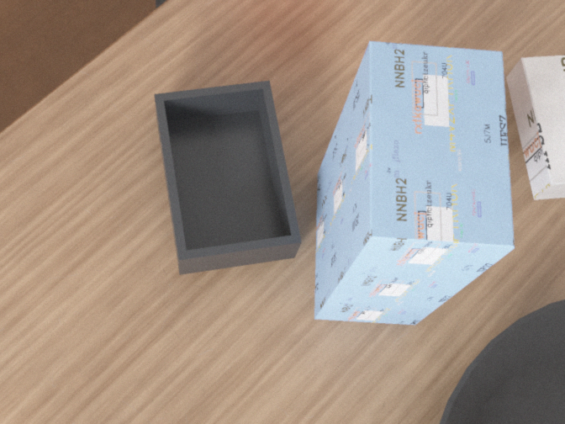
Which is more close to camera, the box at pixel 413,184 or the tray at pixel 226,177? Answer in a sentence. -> Weighing the box at pixel 413,184 against the tray at pixel 226,177 for camera distance, the nearer is the box.
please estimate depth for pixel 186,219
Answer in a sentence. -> Measured from the camera, pixel 186,219 is 50.1 cm away.
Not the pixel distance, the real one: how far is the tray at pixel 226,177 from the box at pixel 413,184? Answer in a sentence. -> The tray at pixel 226,177 and the box at pixel 413,184 sit about 18.7 cm from each other.
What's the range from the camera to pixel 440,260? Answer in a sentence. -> Pixel 440,260 has a depth from the camera of 36.6 cm.
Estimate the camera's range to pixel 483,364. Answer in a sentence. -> From where the picture was taken, pixel 483,364 is about 45.4 cm away.
